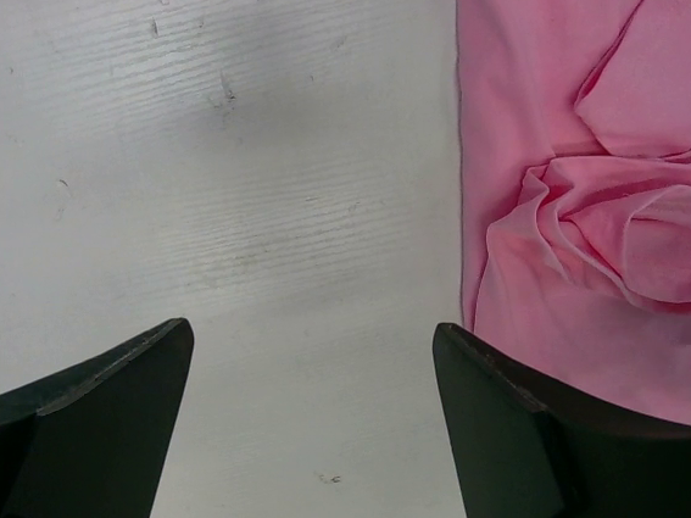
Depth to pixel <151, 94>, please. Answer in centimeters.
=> I'd estimate 22.8 centimeters.
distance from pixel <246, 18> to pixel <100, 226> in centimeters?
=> That's roughly 12.9 centimeters.
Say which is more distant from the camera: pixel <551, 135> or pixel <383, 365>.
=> Pixel <383, 365> is further.
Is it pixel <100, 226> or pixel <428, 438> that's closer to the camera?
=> Looks like pixel <100, 226>.
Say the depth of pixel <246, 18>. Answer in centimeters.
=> 22.2 centimeters.
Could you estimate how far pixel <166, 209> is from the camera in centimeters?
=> Maybe 25.0 centimeters.
